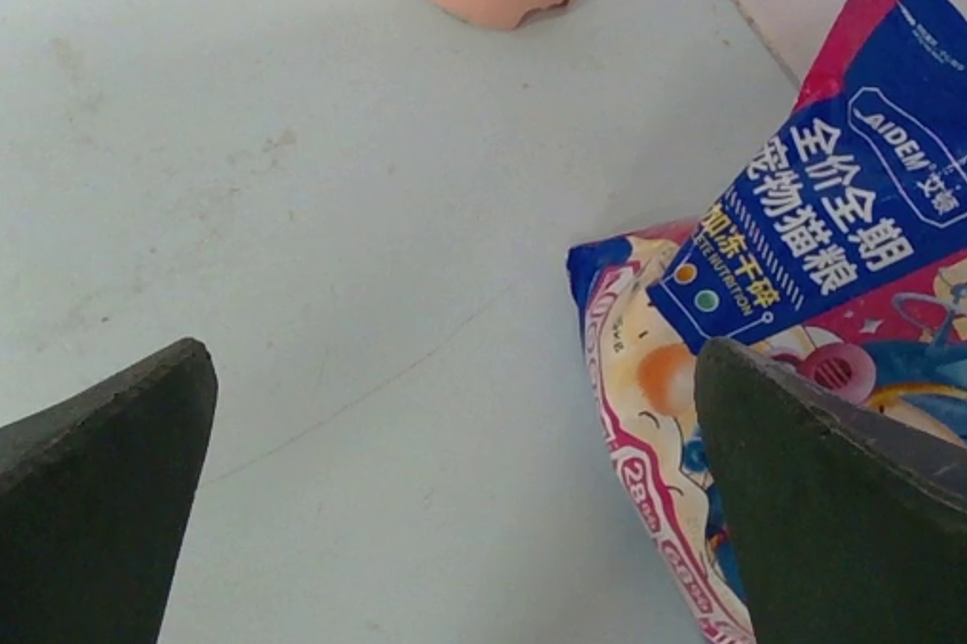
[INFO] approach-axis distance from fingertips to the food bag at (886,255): 14.0 cm
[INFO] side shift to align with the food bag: 18.6 cm right
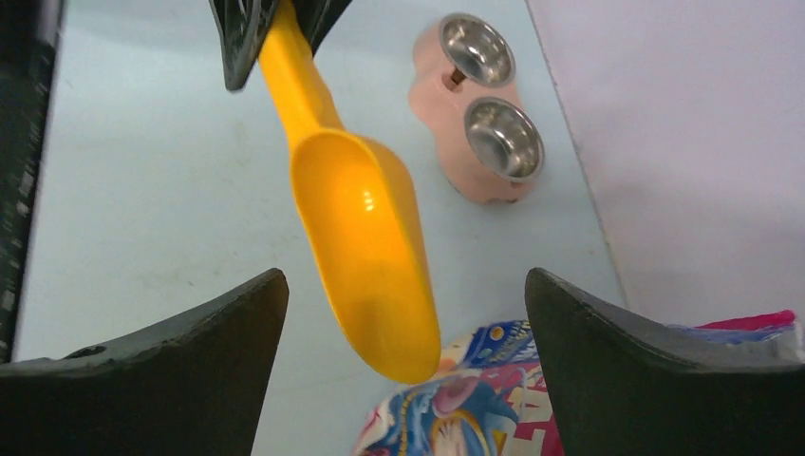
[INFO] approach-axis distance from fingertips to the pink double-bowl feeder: 39.9 cm
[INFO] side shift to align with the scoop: 2.5 cm left
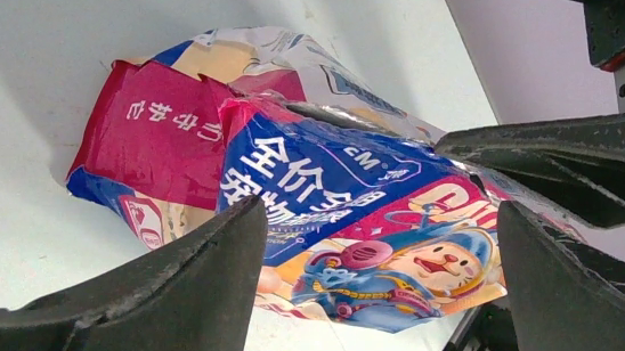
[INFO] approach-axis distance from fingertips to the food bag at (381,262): 6.8 cm
